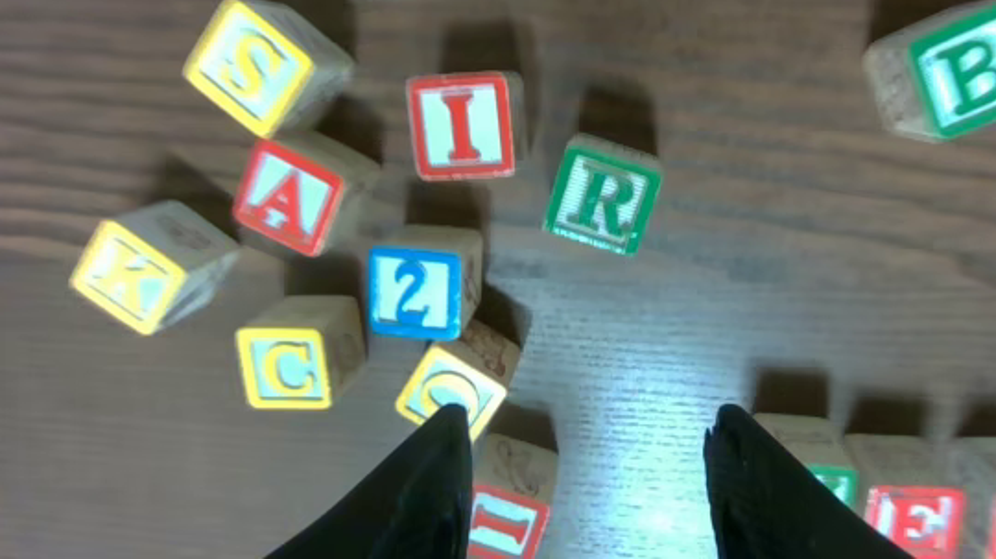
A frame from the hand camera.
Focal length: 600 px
Suppose a detector swapped the horizontal pixel positions of the red-framed cube @ (462, 106) and the block @ (159, 257), with x growing rightward. Would the x-value it gives the block @ (159, 257) be too large or too small?
Answer: too large
If image x increased to the left instead, would the x of the red-framed cube @ (462, 106) minus the x of the block @ (159, 257) be negative or positive?
Answer: negative
